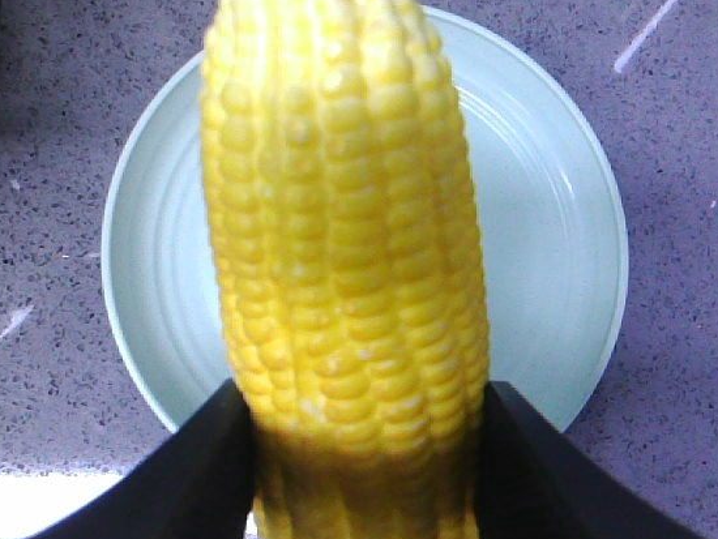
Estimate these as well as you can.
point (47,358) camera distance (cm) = 25.8
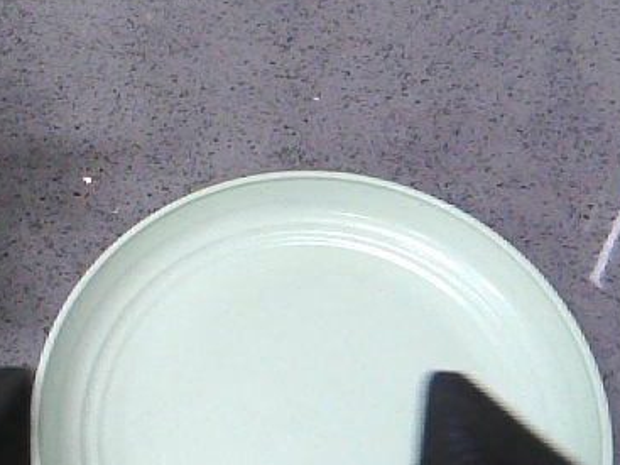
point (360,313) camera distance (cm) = 33.7
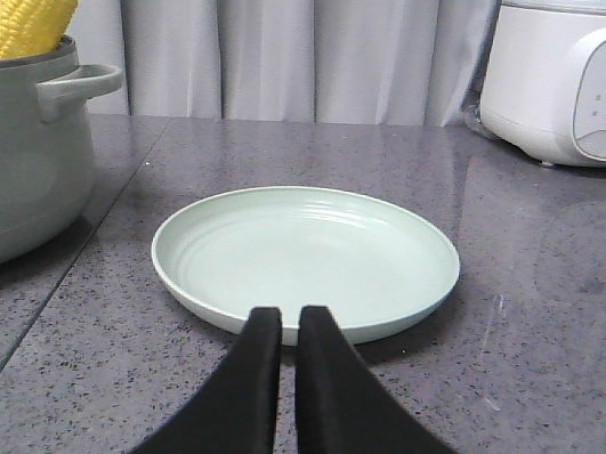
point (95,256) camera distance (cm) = 40.0
